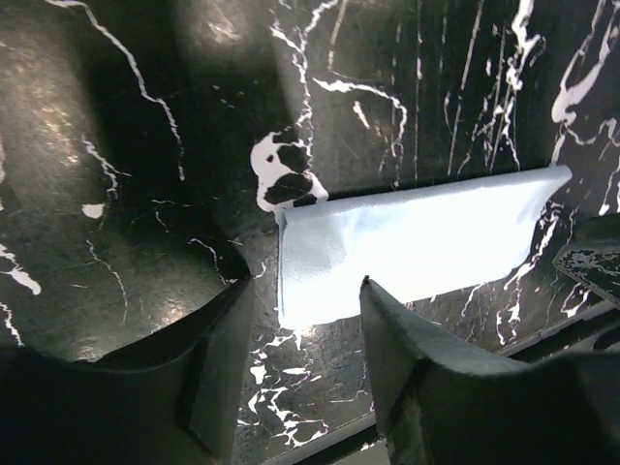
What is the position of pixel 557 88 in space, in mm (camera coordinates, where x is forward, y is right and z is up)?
(154, 102, 61)

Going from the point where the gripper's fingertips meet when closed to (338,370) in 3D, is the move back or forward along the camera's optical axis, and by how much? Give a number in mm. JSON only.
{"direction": "forward", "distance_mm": 60}

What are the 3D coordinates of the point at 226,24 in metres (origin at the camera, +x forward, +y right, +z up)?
(0.100, -0.023, 0.057)

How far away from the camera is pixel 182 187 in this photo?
0.120 m

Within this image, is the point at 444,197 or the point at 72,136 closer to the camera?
the point at 72,136

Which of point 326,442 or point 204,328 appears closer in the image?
point 204,328

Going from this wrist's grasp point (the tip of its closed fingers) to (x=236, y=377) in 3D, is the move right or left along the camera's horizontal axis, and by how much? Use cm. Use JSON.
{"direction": "left", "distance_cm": 2.0}

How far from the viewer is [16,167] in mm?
101

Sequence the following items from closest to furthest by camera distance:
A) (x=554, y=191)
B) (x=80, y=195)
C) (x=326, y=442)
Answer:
(x=80, y=195) < (x=554, y=191) < (x=326, y=442)

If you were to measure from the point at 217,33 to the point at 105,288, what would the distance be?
91 millimetres

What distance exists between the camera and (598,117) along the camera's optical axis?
173mm

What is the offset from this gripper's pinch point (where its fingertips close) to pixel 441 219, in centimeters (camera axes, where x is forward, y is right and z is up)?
(1.7, 5.9, 2.7)

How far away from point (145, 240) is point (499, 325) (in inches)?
8.84

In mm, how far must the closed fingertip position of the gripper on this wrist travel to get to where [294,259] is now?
11

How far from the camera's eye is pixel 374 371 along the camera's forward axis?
11.5 centimetres

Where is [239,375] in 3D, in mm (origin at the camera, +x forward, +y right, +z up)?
(119, -23, -44)

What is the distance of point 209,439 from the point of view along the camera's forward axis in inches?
3.26

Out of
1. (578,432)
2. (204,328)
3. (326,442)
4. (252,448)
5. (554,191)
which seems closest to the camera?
(578,432)

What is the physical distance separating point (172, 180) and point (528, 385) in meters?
0.108

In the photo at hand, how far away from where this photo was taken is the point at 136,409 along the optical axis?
5.3 cm

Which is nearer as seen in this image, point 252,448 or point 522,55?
point 522,55

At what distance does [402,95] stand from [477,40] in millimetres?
32

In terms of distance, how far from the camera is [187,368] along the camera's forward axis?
68 mm

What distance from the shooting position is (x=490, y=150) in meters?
0.160

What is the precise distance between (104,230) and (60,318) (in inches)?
1.54

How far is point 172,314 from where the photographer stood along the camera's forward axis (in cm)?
14.7

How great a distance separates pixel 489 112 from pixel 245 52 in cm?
9.9
